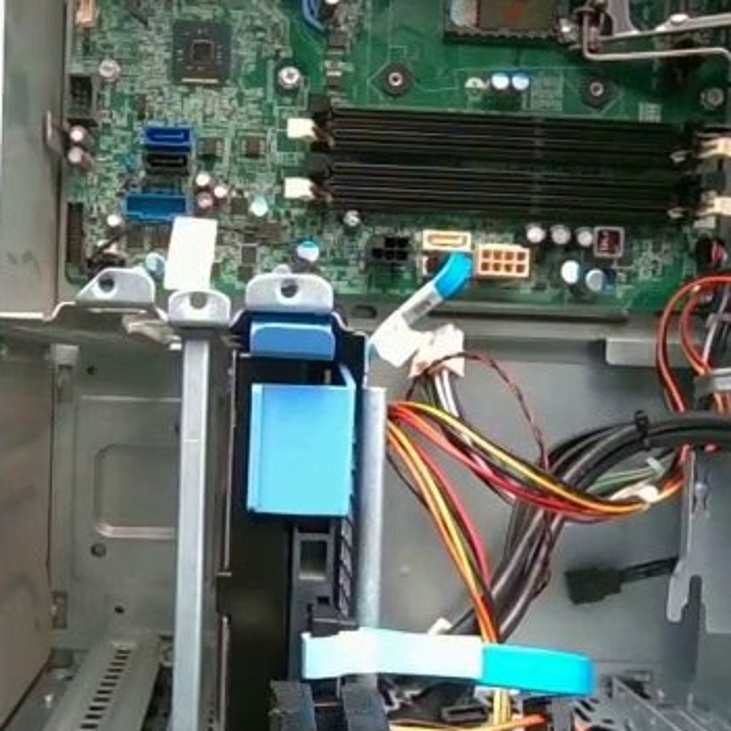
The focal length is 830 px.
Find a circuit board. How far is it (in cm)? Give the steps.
Location: (427, 3)
Endpoints: (72, 87), (723, 107)
Span in pixels = √((723 − 72)² + (107 − 87)²) = 651 px
True span ≈ 23.8 cm
Distance = focal length × true span ÷ span in pixels = 830 × 23.8 ÷ 651 = 30.3 cm
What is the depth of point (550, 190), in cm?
29.7
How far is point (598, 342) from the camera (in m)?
0.32
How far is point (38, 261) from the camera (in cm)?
27.4
